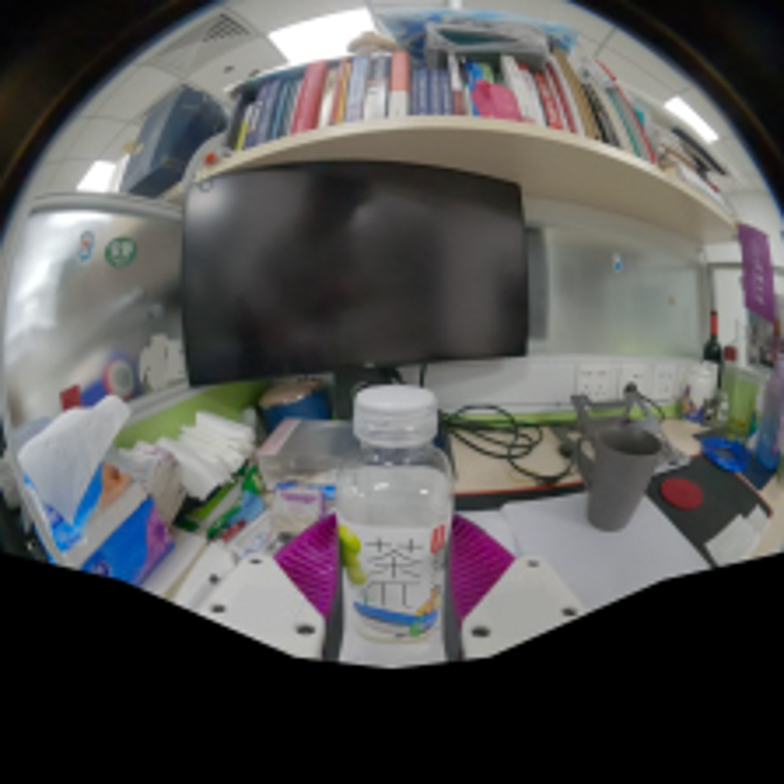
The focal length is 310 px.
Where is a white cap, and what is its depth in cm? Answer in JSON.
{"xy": [397, 414], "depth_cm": 10.1}
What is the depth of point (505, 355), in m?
0.487
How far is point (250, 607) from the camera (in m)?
0.062
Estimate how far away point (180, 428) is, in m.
0.361
